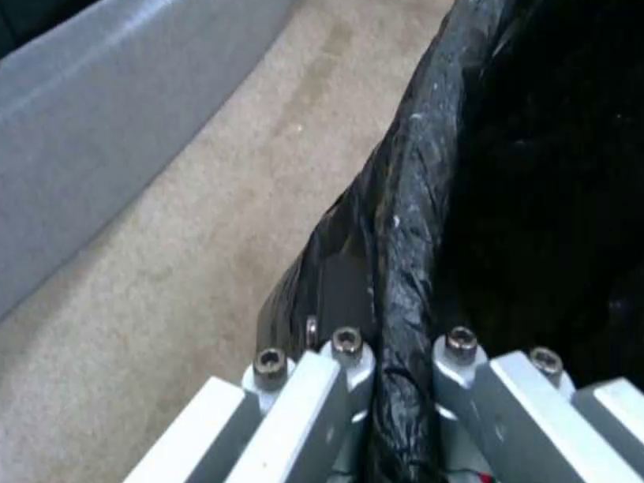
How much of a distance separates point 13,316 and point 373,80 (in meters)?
0.587

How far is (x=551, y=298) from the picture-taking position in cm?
23.6

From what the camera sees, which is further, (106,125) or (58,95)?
(106,125)

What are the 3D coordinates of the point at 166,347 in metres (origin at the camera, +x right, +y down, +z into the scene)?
(-0.179, 0.092, 0.455)

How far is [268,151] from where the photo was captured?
0.606 m

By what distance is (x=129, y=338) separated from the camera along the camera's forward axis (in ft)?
1.504

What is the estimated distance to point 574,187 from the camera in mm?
199

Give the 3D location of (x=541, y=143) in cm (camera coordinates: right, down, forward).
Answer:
(11.3, -3.8, 19.2)

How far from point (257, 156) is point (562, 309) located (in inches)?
18.18

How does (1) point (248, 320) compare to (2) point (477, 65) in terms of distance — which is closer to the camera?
(2) point (477, 65)

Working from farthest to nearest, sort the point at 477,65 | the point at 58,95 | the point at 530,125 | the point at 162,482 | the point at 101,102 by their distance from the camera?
the point at 101,102 > the point at 58,95 > the point at 530,125 > the point at 477,65 > the point at 162,482

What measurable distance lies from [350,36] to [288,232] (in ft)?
1.252

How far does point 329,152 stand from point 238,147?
0.462 feet

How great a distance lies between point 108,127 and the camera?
1.538 ft

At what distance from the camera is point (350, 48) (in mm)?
741

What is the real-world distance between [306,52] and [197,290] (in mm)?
412

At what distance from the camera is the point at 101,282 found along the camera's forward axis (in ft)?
1.605

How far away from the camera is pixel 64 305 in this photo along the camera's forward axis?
1.553 feet

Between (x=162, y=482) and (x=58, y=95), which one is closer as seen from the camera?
(x=162, y=482)

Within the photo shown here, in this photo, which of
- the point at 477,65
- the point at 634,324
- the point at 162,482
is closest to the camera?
the point at 162,482

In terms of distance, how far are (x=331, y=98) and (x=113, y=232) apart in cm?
37.3

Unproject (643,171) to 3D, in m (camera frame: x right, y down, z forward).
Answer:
(0.159, -0.026, 0.180)

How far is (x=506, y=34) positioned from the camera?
12.7cm
